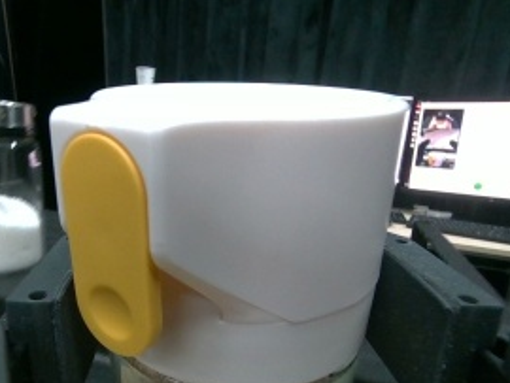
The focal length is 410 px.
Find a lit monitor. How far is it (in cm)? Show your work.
Position in the image: (505, 148)
Opposite edges: (501, 102), (501, 197)
Size in pixels = 197 - 102 = 95 px
True size ≈ 35.8 cm
Distance = focal length * true size / size in pixels = 410 * 35.8 / 95 = 154.5 cm
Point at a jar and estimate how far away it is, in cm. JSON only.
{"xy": [240, 233], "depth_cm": 5.8}
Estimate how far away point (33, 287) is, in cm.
7.4
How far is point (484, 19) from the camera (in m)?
1.748
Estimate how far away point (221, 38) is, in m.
2.257
